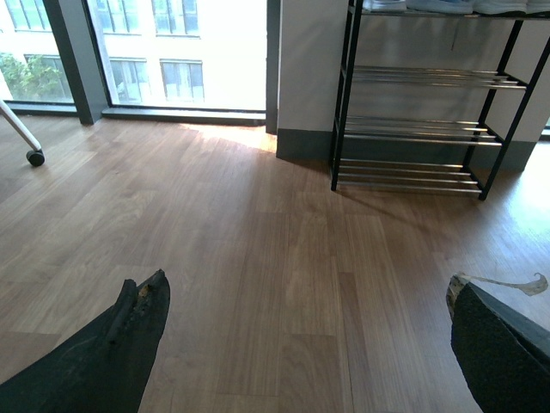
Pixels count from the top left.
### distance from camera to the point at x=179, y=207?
101.9 cm from the camera.

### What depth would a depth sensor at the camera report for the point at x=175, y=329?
The point at x=175, y=329 sits about 67.4 cm away.

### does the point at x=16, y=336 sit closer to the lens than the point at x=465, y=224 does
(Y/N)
Y

